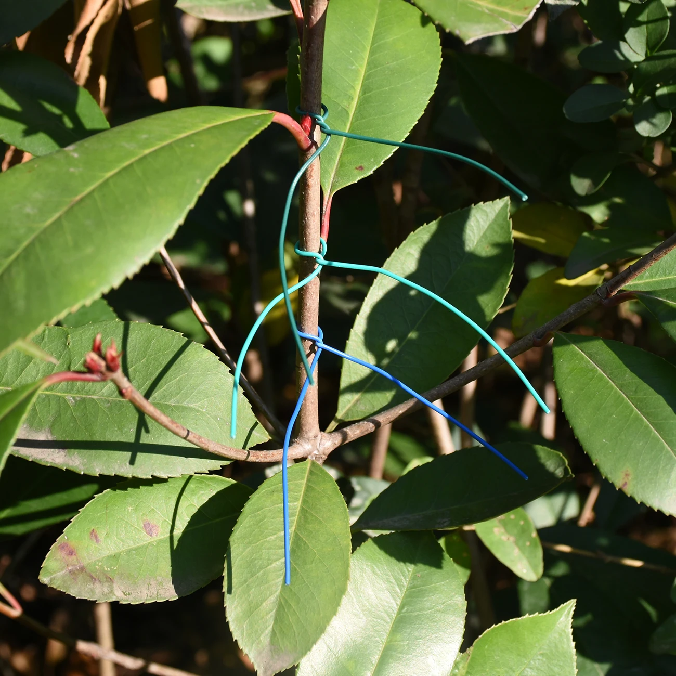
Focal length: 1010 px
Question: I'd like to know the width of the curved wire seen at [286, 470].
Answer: 0.2 cm

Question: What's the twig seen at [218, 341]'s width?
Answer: 0.3 cm

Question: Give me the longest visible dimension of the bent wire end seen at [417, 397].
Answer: 9.6 cm

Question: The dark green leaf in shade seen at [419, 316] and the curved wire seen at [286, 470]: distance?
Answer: 8.8 cm

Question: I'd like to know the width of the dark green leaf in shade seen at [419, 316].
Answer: 4.6 cm

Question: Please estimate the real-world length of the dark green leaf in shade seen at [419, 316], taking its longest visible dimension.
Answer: 10.7 cm

